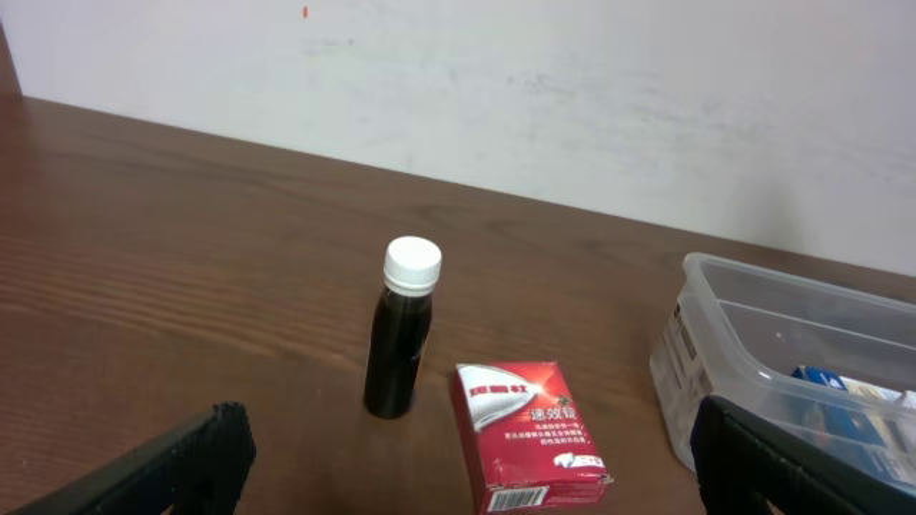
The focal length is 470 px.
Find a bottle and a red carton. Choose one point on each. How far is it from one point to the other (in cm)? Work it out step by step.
Bottle: pixel (402, 321), depth: about 25.0 cm
Red carton: pixel (536, 465), depth: about 24.4 cm
Difference across the image: about 10.3 cm
Depth difference = 25.0 - 24.4 = 0.6 cm
Straight-line distance = sqrt(difference across the image^2 + depth difference^2) = sqrt(10.3^2 + 0.6^2) = 10.3 cm
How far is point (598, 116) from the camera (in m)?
0.55
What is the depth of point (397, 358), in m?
0.27
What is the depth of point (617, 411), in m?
0.34
